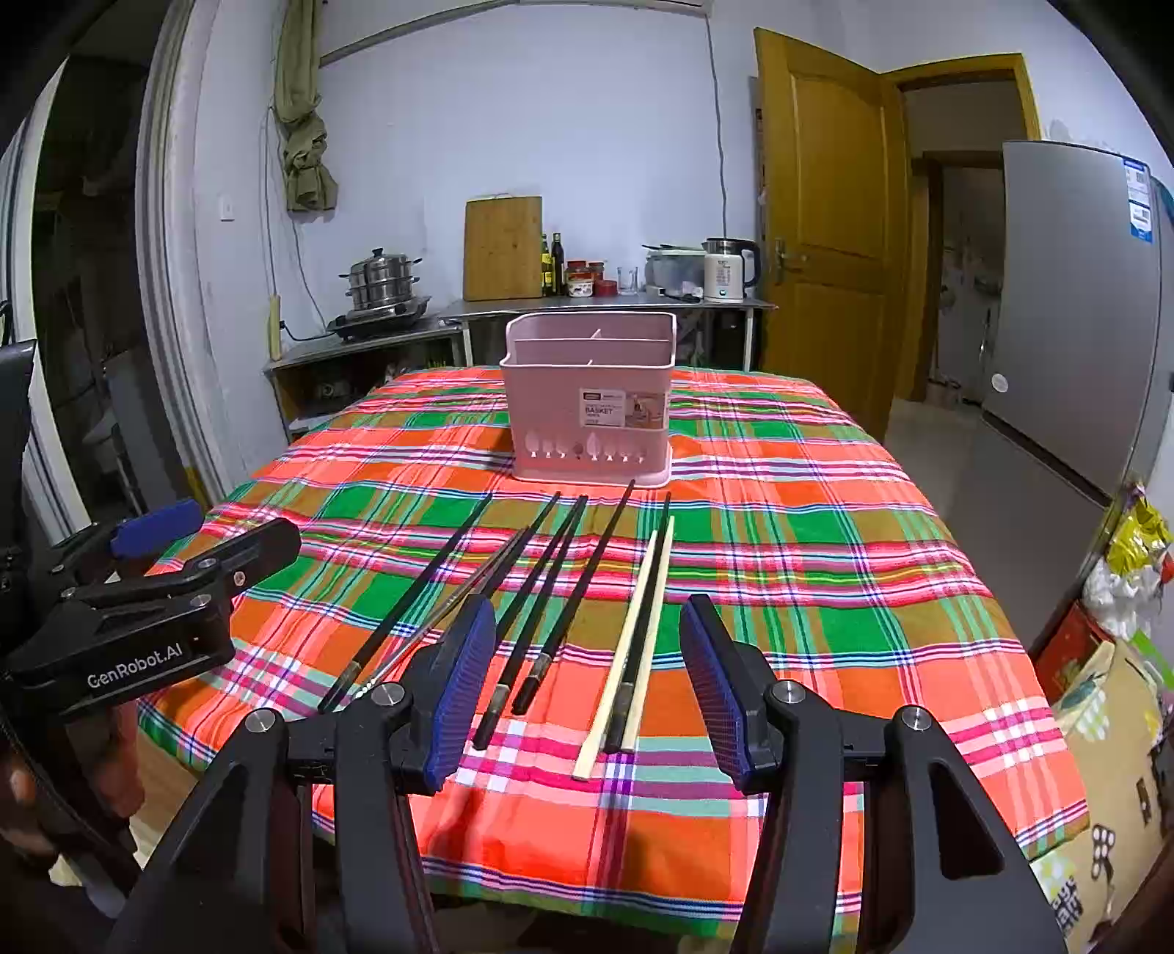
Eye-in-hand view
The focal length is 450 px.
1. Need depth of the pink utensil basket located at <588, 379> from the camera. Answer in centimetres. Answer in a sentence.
The range from the camera to the pink utensil basket located at <588, 379> is 35.8 cm.
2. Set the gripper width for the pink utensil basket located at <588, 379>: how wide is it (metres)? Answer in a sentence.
The width across the pink utensil basket located at <588, 379> works out to 0.137 m.
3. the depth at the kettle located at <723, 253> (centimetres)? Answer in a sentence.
From where the picture was taken, the kettle located at <723, 253> is about 136.8 cm away.
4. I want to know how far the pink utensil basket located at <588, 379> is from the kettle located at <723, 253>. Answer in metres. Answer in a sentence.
The pink utensil basket located at <588, 379> and the kettle located at <723, 253> sit about 1.344 m from each other.
